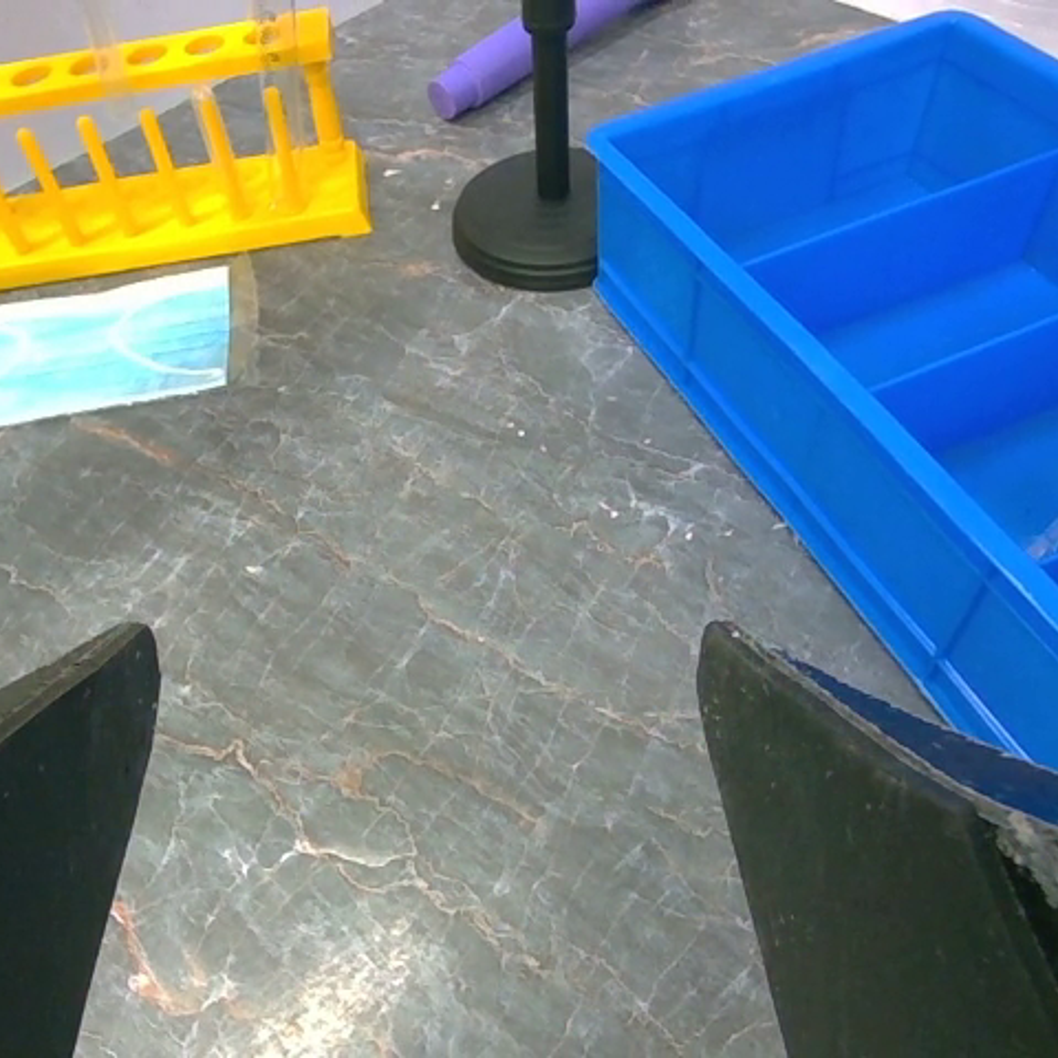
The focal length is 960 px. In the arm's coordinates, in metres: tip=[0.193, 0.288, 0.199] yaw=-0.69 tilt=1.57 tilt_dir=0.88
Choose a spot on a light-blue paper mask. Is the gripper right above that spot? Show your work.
Light-blue paper mask: at (23, 362)
Going straight down, the gripper lands at: (503, 964)
Gap right in the image ≈ -0.238 m
Gap up in the image ≈ 0.303 m
Image right, in the arm's axes = (cos(yaw), sin(yaw)) = (cos(-0.69), sin(-0.69)) = (0.771, -0.637)
Image up, in the arm's axes = (-sin(yaw), cos(yaw)) = (0.637, 0.771)
Move = gap right × image right + gap up × image up = -0.238 × (0.771, -0.637) + 0.303 × (0.637, 0.771) = (0.010, 0.385) m
New position = tip + move = (0.193, 0.288) + (0.010, 0.385) = (0.203, 0.673) m
Length of the move = √(0.010² + 0.385²) = 0.385 m
Lined up (within 0.02 m)? 0.385 ≥ 0.02, so no
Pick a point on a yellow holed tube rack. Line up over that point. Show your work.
Yellow holed tube rack: at (281, 197)
Going straight down, the gripper lands at: (503, 964)
Gap right in the image ≈ -0.104 m
Gap up in the image ≈ 0.401 m
Image right, in the arm's axes = (cos(yaw), sin(yaw)) = (cos(-0.69), sin(-0.69)) = (0.771, -0.637)
Image up, in the arm's axes = (-sin(yaw), cos(yaw)) = (0.637, 0.771)
Move = gap right × image right + gap up × image up = -0.104 × (0.771, -0.637) + 0.401 × (0.637, 0.771) = (0.175, 0.375) m
New position = tip + move = (0.193, 0.288) + (0.175, 0.375) = (0.368, 0.663) m
Length of the move = √(0.175² + 0.375²) = 0.414 m
Lined up already (within 0.02 m)? 0.414 ≥ 0.02, so no
